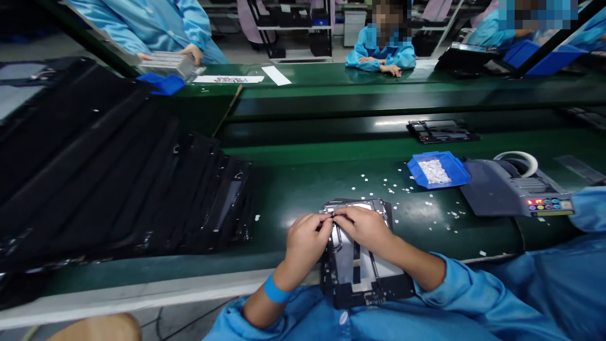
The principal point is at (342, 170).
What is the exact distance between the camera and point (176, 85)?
68.8cm

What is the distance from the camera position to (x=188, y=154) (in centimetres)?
25.3

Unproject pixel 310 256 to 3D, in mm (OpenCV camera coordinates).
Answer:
(-56, 198, 262)

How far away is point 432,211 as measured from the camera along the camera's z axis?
0.42 metres

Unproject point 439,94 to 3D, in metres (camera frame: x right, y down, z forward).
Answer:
(0.648, -0.669, 0.996)

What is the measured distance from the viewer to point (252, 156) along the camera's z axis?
17.70 inches

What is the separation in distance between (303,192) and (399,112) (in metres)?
0.95

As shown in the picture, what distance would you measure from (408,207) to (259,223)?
0.40 m

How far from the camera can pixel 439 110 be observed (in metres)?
1.09

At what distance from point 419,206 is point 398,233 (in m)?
0.12

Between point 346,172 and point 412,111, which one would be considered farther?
point 412,111

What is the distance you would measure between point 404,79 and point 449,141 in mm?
683

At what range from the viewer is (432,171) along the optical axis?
0.48 m

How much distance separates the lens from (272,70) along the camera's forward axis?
0.87 m

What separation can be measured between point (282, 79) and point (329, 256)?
1.07 m

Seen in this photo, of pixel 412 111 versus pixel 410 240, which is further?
pixel 412 111

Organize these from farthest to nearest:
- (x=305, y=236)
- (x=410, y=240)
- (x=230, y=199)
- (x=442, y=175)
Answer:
(x=442, y=175) > (x=410, y=240) > (x=230, y=199) > (x=305, y=236)

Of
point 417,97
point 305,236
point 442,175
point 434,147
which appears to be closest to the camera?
point 305,236

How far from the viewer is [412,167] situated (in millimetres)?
472

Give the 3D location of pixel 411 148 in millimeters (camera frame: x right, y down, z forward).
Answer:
(257, -110, 558)

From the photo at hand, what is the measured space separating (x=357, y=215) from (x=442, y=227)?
27.5 cm

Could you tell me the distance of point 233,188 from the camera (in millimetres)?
324
